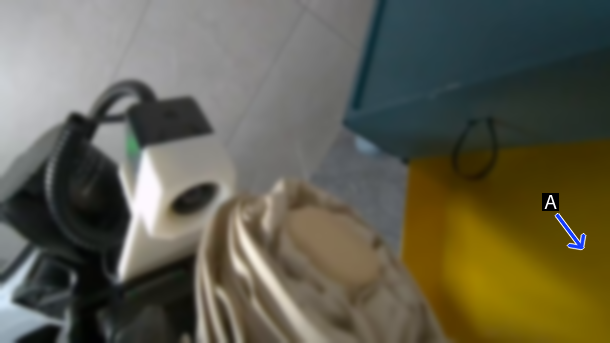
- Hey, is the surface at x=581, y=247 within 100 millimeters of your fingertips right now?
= nope
